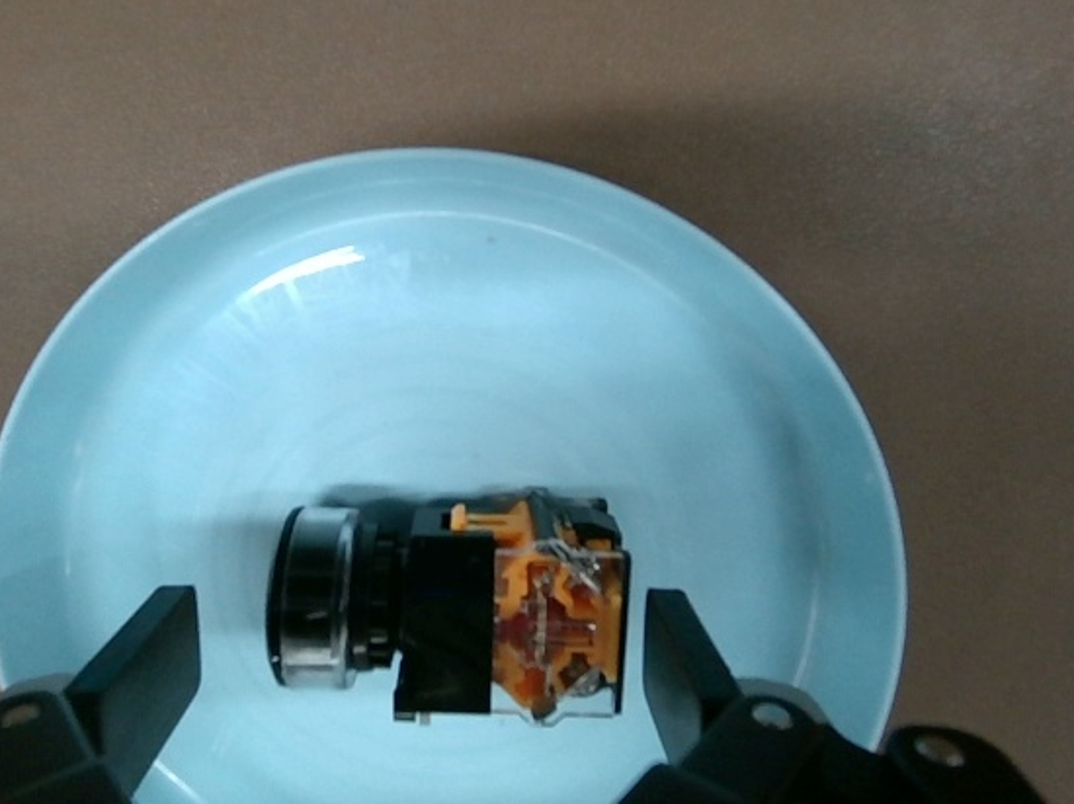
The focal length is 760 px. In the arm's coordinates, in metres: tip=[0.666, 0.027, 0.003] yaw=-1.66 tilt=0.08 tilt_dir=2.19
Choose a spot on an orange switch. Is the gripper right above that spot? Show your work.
Orange switch: at (459, 609)
Where the gripper would land: (421, 630)
Error right in the picture ≈ 0.010 m
Error up in the picture ≈ 0.018 m
Picture right, in the arm's axes = (cos(yaw), sin(yaw)) = (cos(-1.66), sin(-1.66)) = (-0.089, -0.996)
Picture up, in the arm's axes = (-sin(yaw), cos(yaw)) = (0.996, -0.089)
Move = error right · picture right + error up · picture up = 0.010 · (-0.089, -0.996) + 0.018 · (0.996, -0.089) = (0.017, -0.012) m
Goal = tip + move = (0.666, 0.027) + (0.017, -0.012) = (0.683, 0.015) m
Length of the move = √(0.017² + (-0.012)²) = 0.021 m
Lined up (within 0.02 m)? 0.021 ≥ 0.02, so no
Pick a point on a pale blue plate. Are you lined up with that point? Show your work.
Pale blue plate: at (110, 434)
Where the gripper would land: (421, 630)
Error right in the picture ≈ -0.062 m
Error up in the picture ≈ 0.047 m
Picture right, in the arm's axes = (cos(yaw), sin(yaw)) = (cos(-1.66), sin(-1.66)) = (-0.089, -0.996)
Picture up, in the arm's axes = (-sin(yaw), cos(yaw)) = (0.996, -0.089)
Move = error right · picture right + error up · picture up = -0.062 · (-0.089, -0.996) + 0.047 · (0.996, -0.089) = (0.052, 0.058) m
Goal = tip + move = (0.666, 0.027) + (0.052, 0.058) = (0.718, 0.085) m
Length of the move = √(0.052² + 0.058²) = 0.078 m
Lined up (within 0.02 m)? 0.078 ≥ 0.02, so no
